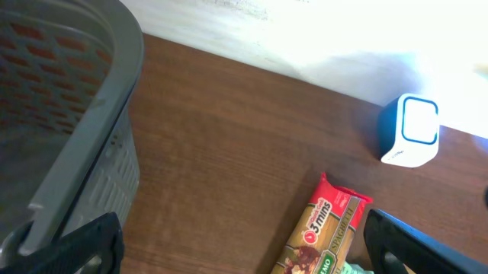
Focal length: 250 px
Query: distance from fingertips to the grey perforated basket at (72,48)? I need it in centimeters. Round it.
Result: 24 centimeters.
